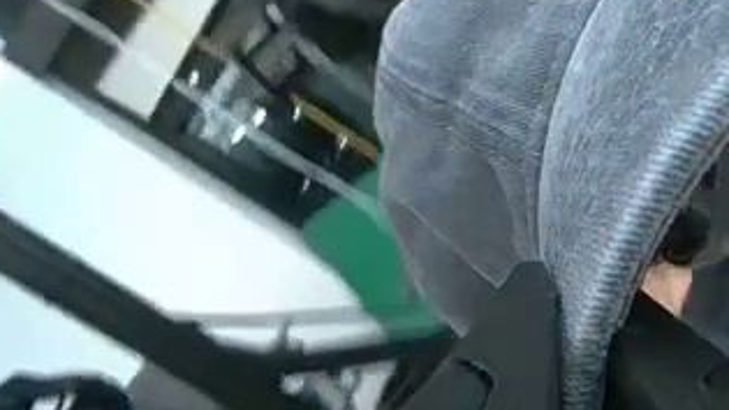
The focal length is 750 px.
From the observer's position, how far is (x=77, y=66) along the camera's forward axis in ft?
10.491

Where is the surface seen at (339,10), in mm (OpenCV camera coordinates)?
(-14, -117, 455)

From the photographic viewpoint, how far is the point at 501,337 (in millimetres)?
79

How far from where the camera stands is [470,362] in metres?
0.073

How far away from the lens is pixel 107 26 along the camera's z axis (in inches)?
123.32

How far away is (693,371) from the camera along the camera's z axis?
0.067 meters

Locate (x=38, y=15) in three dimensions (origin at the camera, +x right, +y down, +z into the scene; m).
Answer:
(-1.244, -0.745, 3.129)

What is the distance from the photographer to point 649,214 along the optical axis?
7.7 centimetres

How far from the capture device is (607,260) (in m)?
0.079

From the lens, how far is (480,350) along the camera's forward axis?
0.075 m

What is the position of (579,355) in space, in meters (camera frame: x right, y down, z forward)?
(0.025, 0.017, 0.084)

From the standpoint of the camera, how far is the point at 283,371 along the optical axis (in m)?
0.726
